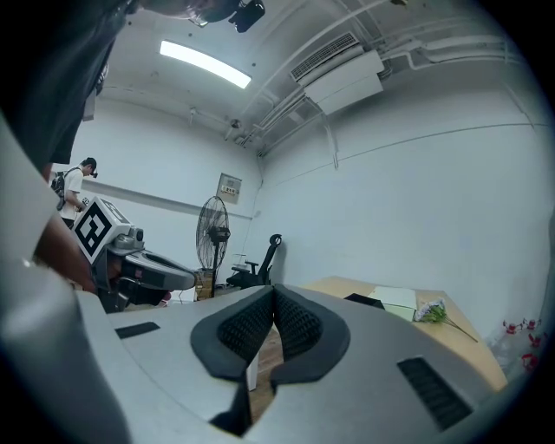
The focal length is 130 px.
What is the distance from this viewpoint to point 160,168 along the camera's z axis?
167.3 centimetres

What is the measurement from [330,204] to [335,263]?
68.4 cm

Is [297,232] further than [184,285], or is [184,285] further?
[297,232]

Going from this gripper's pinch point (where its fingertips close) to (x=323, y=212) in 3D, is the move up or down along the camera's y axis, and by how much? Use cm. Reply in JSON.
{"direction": "up", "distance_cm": 14.6}

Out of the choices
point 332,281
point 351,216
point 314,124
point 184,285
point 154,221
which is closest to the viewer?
point 184,285

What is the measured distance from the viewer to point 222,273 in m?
2.25

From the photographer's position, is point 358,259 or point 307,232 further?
point 307,232

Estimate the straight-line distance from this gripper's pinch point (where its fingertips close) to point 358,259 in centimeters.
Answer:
134.7

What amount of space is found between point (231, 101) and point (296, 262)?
2.75m

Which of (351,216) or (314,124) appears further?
(314,124)

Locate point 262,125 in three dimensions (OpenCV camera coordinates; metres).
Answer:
(-0.267, -1.757, 2.126)

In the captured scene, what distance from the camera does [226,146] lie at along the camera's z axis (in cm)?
244.2

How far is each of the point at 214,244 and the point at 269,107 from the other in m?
2.35

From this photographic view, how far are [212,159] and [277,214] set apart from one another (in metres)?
1.66

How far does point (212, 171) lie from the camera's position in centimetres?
225.0

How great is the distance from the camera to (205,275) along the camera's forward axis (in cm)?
197.0

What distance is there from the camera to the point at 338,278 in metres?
1.13

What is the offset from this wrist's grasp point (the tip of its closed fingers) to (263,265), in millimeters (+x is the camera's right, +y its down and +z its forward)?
(-166, 543, 1520)

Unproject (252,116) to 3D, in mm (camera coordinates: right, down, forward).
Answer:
(-445, -1923, 2057)

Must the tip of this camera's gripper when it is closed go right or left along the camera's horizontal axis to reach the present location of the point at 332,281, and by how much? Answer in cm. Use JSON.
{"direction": "right", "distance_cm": 48.9}

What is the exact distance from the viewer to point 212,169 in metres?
2.25

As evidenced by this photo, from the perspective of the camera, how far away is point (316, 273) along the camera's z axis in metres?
1.46

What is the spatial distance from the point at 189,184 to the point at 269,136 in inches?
74.04

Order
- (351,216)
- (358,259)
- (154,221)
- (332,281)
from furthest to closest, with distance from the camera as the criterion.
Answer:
(154,221)
(351,216)
(358,259)
(332,281)

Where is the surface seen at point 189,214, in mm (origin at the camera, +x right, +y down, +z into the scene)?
(-1496, -84, 2008)

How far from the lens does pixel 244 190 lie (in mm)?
2666

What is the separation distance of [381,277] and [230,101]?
311.5 cm
